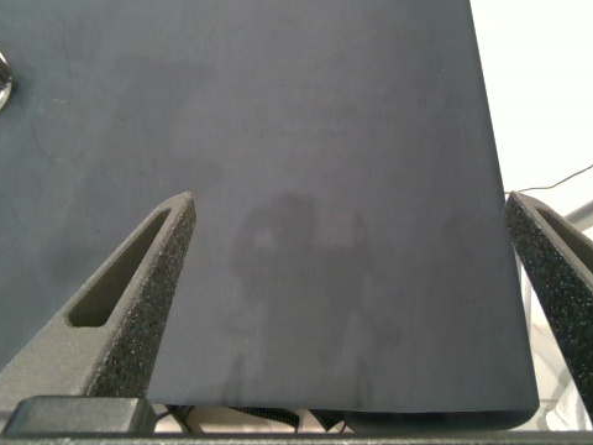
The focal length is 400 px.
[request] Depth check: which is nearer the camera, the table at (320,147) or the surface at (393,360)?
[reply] the surface at (393,360)
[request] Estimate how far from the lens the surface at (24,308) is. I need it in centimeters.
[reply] 35 cm
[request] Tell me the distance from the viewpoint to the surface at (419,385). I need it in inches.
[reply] 14 in
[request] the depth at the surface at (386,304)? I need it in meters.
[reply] 0.37 m
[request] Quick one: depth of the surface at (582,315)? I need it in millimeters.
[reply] 85 mm
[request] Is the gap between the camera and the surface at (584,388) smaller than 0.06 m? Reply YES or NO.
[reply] NO
